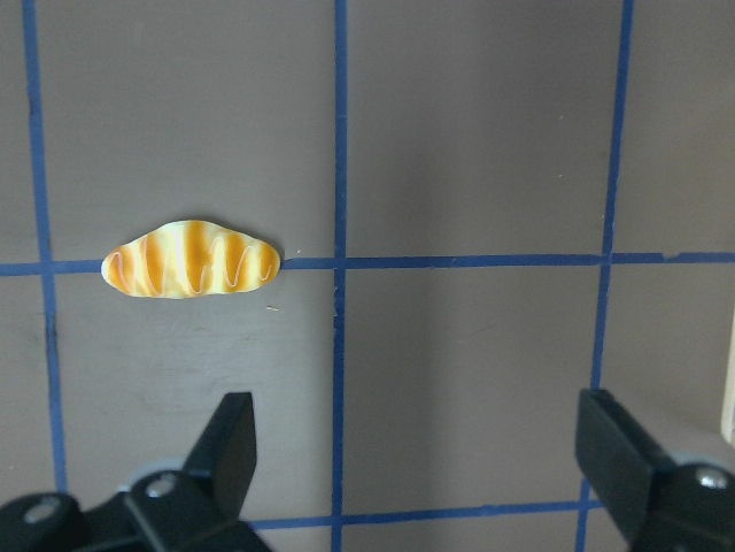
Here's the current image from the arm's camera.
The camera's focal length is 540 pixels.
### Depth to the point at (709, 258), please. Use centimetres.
49.1 centimetres

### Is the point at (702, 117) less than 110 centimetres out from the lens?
yes

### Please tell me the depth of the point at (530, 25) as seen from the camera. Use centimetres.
44.3 centimetres

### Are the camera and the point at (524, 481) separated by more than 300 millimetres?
yes

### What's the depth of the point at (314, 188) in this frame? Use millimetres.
447 millimetres

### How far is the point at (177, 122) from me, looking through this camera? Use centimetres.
42.9 centimetres

